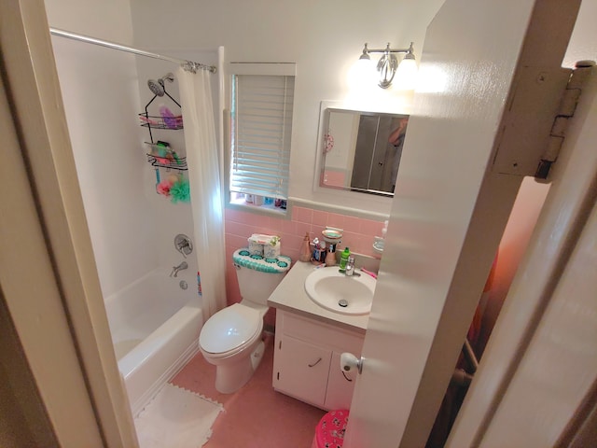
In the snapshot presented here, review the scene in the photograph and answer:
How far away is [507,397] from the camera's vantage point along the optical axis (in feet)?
0.95

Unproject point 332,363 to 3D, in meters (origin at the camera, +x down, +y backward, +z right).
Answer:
(0.75, -1.41, 0.18)

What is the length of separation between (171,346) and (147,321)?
673 mm

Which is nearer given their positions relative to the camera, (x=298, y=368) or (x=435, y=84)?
(x=435, y=84)

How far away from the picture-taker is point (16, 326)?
0.97 feet

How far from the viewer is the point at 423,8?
126 cm

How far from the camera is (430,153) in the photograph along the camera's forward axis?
51 centimetres

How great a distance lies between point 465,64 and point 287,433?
187 cm

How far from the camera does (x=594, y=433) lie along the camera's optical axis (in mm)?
207

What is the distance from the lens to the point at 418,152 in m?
0.60

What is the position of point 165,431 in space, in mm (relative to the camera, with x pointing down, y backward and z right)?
(1178, -1479, -754)

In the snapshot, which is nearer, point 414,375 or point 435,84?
point 414,375

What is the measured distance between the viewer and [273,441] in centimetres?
148

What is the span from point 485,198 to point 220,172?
1.83 m

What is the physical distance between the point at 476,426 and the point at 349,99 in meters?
1.52

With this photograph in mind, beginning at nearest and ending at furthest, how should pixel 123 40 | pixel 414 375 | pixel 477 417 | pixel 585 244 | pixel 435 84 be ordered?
pixel 585 244 → pixel 477 417 → pixel 414 375 → pixel 435 84 → pixel 123 40

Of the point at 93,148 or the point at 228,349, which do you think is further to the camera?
the point at 93,148

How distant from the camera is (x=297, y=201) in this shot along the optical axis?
1.78 metres

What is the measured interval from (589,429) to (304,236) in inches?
64.6

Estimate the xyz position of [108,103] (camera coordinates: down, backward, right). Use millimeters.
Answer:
(-879, -1897, -1382)

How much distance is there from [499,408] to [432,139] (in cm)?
43

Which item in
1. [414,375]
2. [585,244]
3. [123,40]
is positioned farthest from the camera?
[123,40]

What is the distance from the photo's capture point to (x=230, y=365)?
1.66 m
